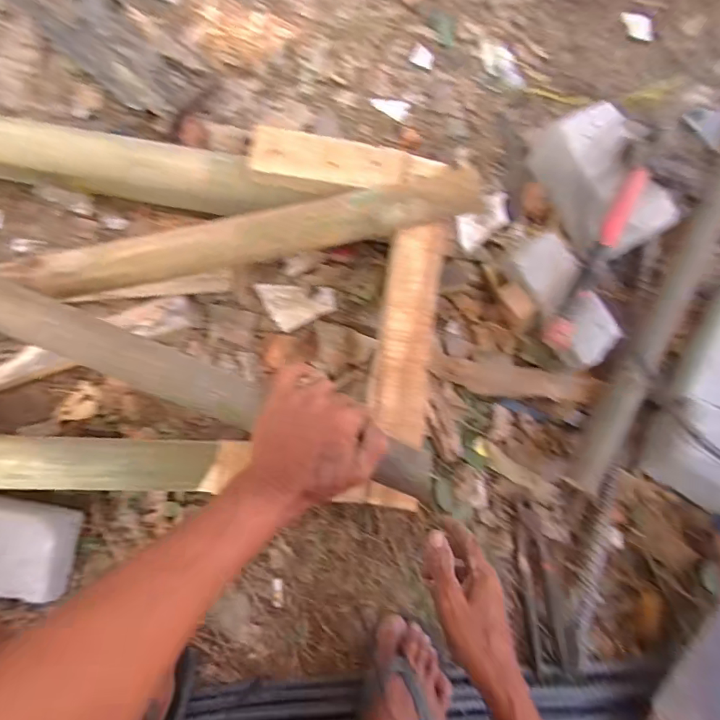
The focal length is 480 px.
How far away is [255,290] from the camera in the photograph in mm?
717

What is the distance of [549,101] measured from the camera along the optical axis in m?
0.800

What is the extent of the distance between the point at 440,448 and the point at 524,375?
165 mm

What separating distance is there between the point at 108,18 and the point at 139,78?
10.4cm

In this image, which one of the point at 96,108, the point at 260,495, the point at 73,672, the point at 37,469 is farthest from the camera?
the point at 96,108

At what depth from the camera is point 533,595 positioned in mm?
651

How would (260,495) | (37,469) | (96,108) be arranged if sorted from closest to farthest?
(260,495) → (37,469) → (96,108)

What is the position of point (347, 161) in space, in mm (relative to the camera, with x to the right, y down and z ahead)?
(-15, -234, 565)

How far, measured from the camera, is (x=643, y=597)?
2.220 feet

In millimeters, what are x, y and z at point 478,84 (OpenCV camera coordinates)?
(197, -459, 798)

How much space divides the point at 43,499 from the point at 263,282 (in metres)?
0.415

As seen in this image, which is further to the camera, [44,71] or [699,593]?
[44,71]

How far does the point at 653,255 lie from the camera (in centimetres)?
74.1

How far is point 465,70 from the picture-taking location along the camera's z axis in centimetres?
80.5

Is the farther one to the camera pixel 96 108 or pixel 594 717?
pixel 96 108

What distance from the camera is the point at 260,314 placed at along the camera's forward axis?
2.344ft

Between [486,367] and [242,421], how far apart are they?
0.393 meters

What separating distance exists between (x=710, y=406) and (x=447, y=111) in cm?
61.5

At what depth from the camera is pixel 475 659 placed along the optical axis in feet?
1.403

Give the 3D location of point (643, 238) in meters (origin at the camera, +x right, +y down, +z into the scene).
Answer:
(0.410, -0.175, 0.691)

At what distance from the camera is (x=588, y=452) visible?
668mm

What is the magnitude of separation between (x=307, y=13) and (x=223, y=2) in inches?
5.49

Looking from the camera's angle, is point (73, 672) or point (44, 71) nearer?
point (73, 672)
